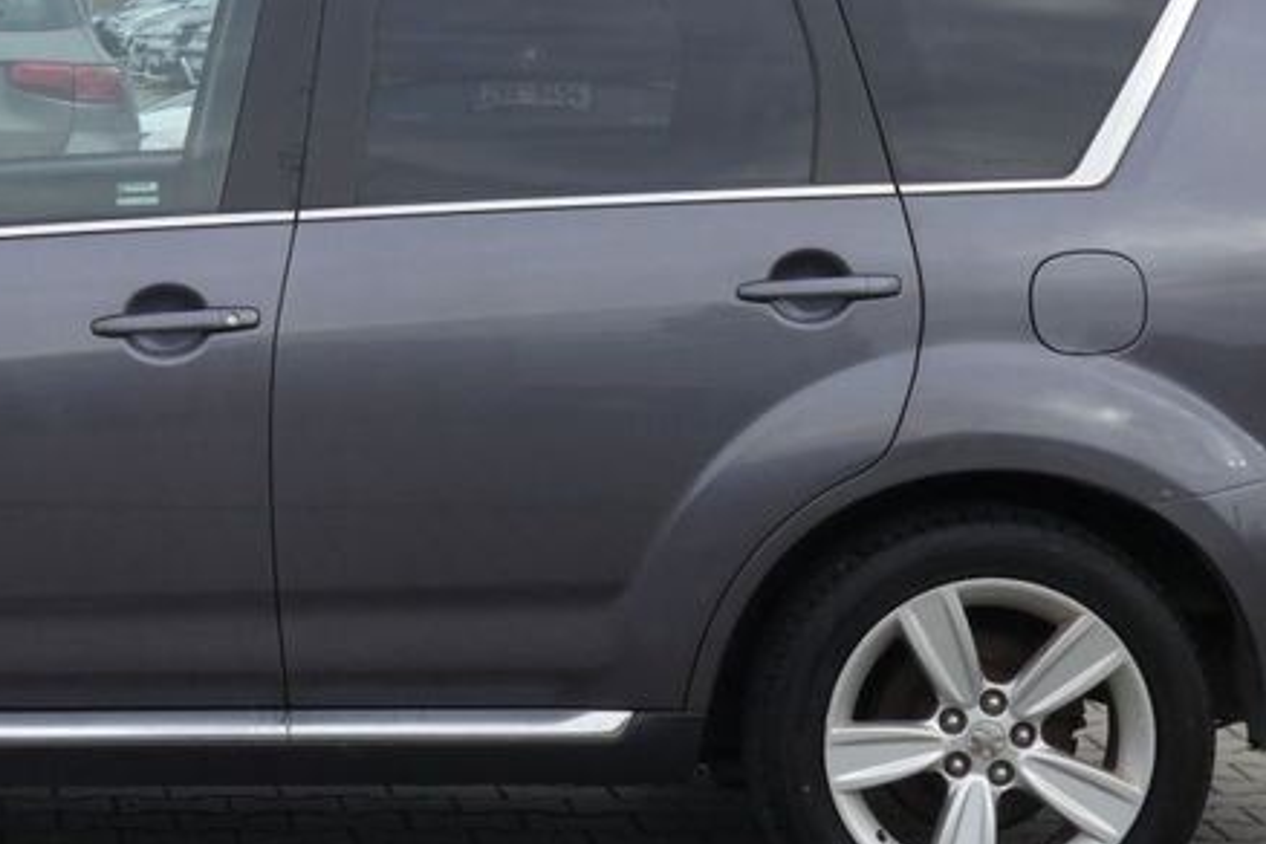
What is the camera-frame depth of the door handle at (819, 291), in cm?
671.5
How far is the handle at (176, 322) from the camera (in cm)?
671.5
